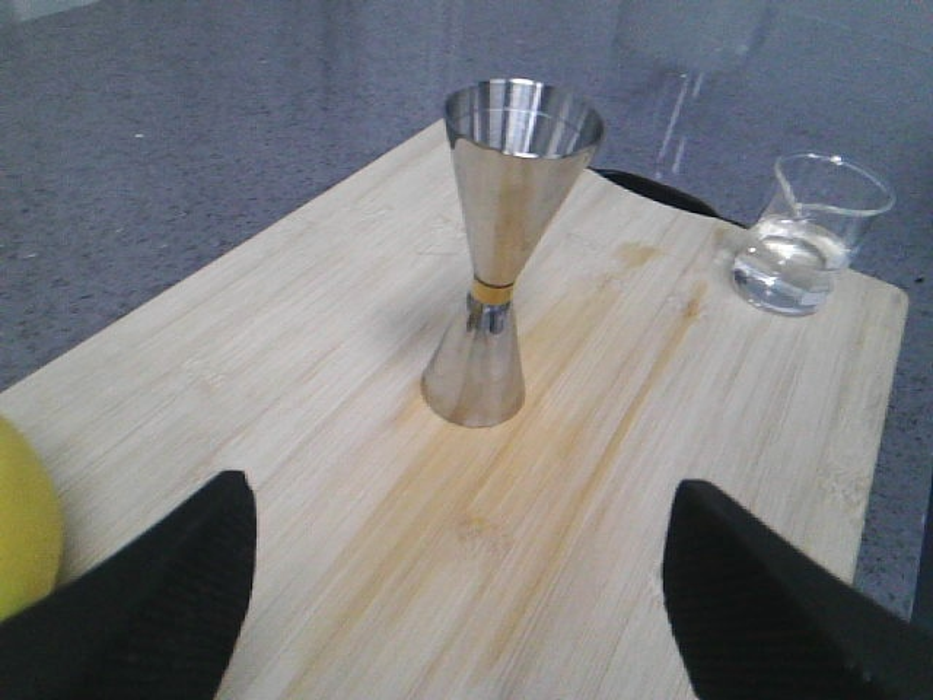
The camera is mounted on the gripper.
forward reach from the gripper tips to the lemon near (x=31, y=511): 1.9 in
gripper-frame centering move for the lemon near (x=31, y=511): 4.0 in to the left and 1.2 in down
